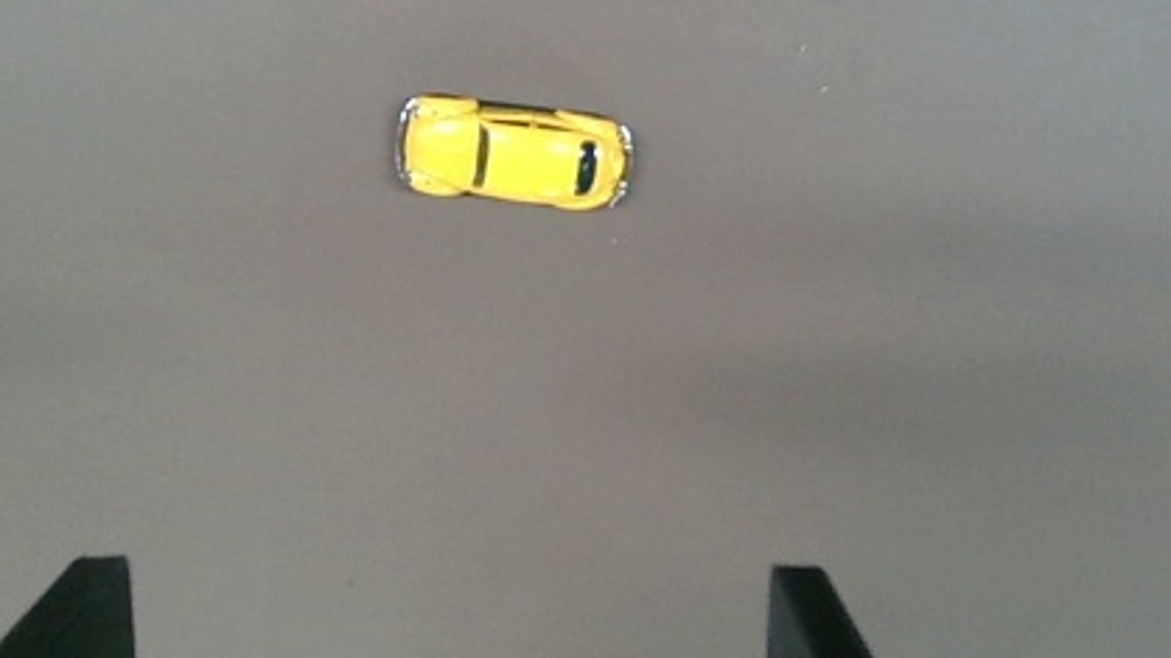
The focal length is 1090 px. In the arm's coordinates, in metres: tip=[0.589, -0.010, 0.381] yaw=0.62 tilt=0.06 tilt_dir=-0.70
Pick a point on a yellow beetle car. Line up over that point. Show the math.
Yellow beetle car: at (463, 147)
Spot straight below the gripper: (489, 192)
Error right in the image ≈ -0.012 m
Error up in the image ≈ 0.022 m
Image right, in the arm's axes = (cos(yaw), sin(yaw)) = (cos(0.62), sin(0.62)) = (0.814, 0.581)
Image up, in the arm's axes = (-sin(yaw), cos(yaw)) = (-0.581, 0.814)
Move = error right · image right + error up · image up = -0.012 · (0.814, 0.581) + 0.022 · (-0.581, 0.814) = (-0.023, 0.011) m
New position = tip + move = (0.589, -0.010) + (-0.023, 0.011) = (0.566, 0.001) m
Distance to move = √((-0.023)² + 0.011²) = 0.025 m
Already lined up (within 0.02 m)? 0.025 ≥ 0.02, so no
